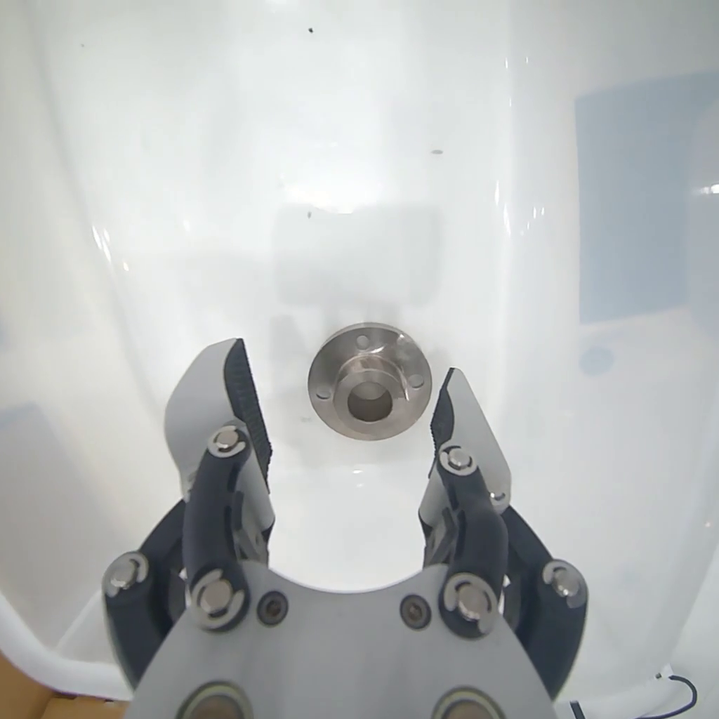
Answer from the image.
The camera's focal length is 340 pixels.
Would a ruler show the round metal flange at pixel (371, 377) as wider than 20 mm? Yes.
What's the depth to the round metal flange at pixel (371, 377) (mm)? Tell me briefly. About 141 mm from the camera.
